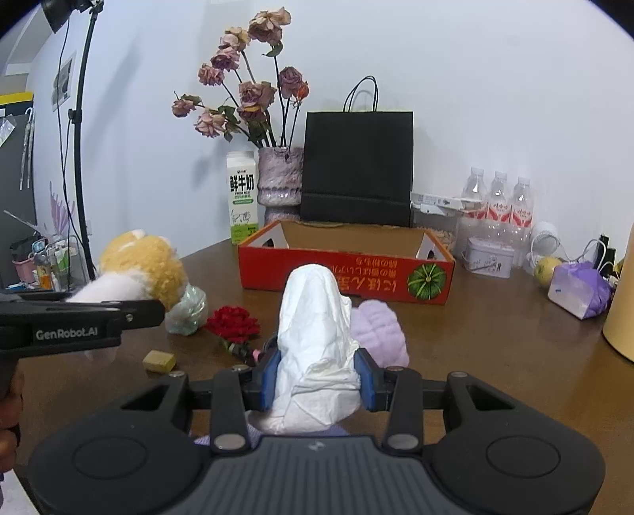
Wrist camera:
In this image, the depth of the point at [400, 490] is roughly 4 centimeters.
The camera sees the point at [292, 121] at a depth of 71 centimeters.
Comparing the point at [148, 197] with the point at [359, 428], the nearer to the camera is the point at [359, 428].
